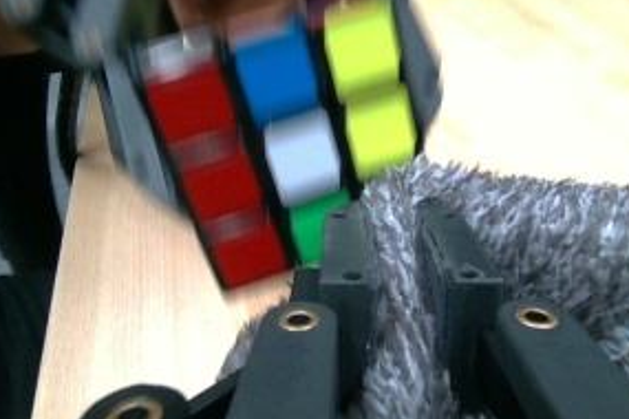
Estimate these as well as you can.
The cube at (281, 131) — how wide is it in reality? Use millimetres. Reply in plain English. A gripper closing on the cube at (281, 131) needs an opening of about 16 millimetres.
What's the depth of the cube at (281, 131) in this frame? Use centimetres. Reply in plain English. The camera is separated from the cube at (281, 131) by 11.0 centimetres.
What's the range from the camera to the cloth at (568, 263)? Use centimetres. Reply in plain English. In camera coordinates, the cloth at (568, 263) has a depth of 8.3 centimetres.
